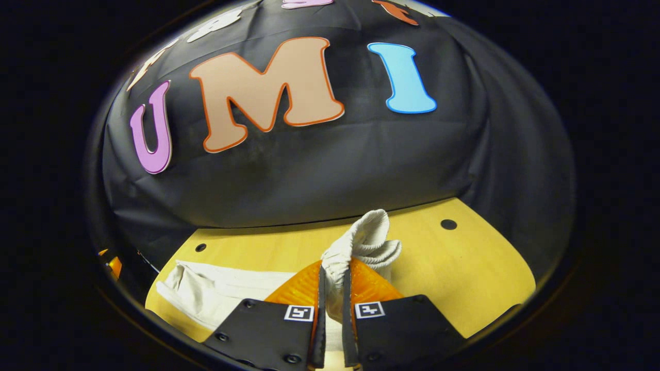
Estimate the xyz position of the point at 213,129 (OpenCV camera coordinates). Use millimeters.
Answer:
(-302, -179, 321)

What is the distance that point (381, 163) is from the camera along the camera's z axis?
1.375 feet

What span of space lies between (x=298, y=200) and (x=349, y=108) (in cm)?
30.5

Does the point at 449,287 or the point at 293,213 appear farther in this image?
the point at 293,213

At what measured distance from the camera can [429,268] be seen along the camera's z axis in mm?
281

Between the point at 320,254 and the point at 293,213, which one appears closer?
the point at 320,254

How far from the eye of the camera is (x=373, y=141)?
39.8cm

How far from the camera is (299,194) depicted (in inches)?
17.19

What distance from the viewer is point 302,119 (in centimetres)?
35.9

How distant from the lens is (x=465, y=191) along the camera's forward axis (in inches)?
20.19

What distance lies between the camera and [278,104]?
0.332 metres

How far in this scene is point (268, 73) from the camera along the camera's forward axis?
0.290m

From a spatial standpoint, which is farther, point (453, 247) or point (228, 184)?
point (228, 184)

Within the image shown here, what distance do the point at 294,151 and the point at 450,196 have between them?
578 millimetres

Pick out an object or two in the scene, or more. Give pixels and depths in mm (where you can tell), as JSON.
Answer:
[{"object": "trousers", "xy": [227, 291], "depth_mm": 257}, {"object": "tabletop", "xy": [464, 268]}]

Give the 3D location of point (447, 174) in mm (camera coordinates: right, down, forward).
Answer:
(400, -60, 461)

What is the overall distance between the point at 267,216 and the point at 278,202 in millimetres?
66

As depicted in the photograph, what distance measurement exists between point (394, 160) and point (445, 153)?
7.97 inches
